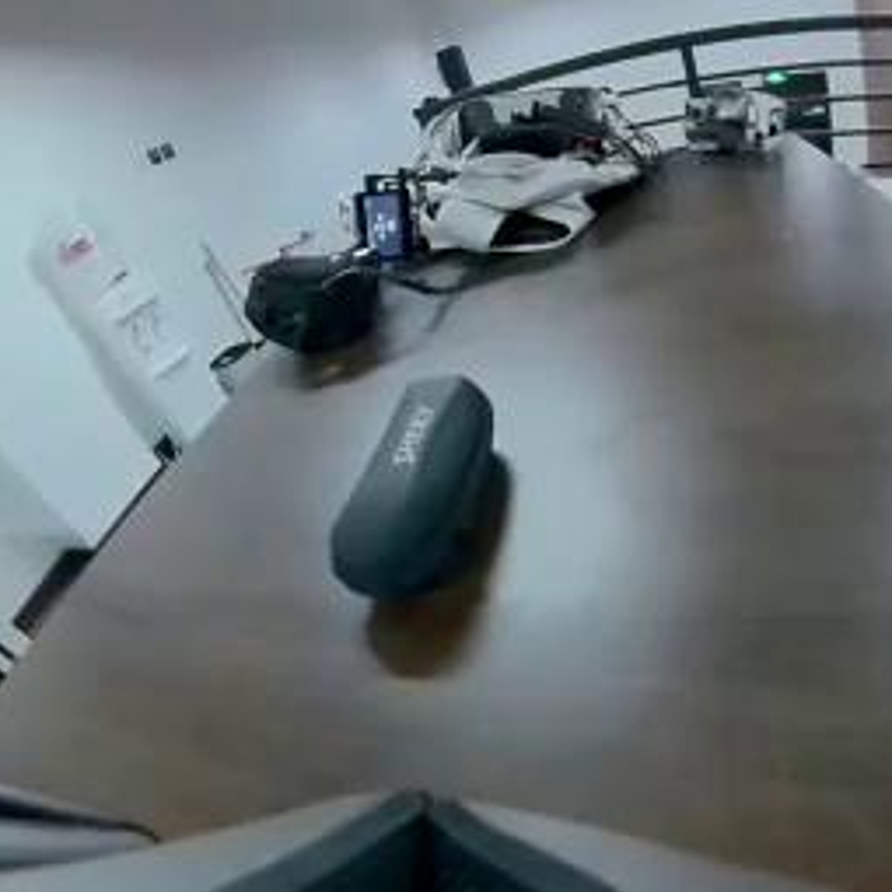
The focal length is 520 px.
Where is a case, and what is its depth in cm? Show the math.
Pixel: (418, 484)
Edges: (369, 462), (473, 519)
Size in pixels = sqrt((473 - 369)^2 + (519 - 462)^2) = 119 px
Real size: about 6.2 cm
Distance = focal length * real size / size in pixels = 520 * 6.2 / 119 = 27.1 cm
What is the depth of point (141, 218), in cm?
230.2
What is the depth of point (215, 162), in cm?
265.1
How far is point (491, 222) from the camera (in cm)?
58.6
